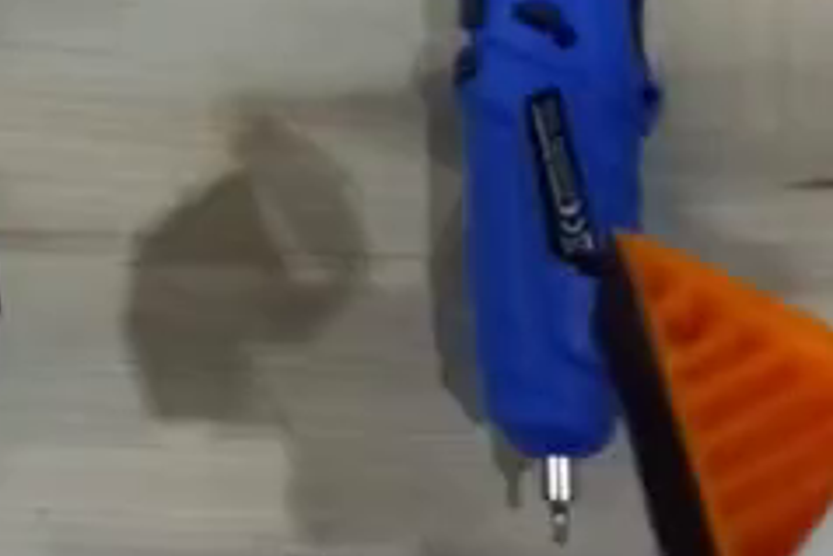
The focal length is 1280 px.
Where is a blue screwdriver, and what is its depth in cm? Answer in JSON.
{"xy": [540, 75], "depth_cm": 33.5}
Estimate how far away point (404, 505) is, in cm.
37.6
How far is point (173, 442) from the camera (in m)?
0.379
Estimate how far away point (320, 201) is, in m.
0.378
